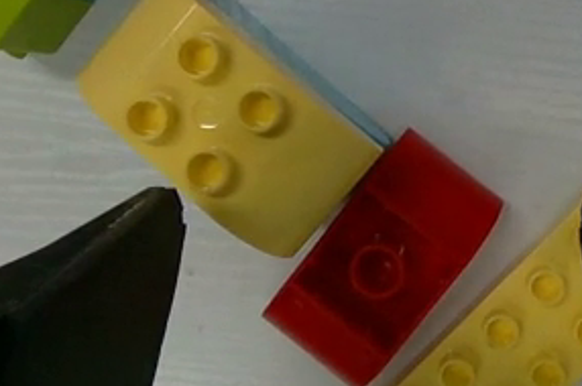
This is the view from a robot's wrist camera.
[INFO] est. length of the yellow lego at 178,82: 5.8 centimeters
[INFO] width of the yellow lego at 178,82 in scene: 3.2 centimeters
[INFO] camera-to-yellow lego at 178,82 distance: 15.9 centimeters
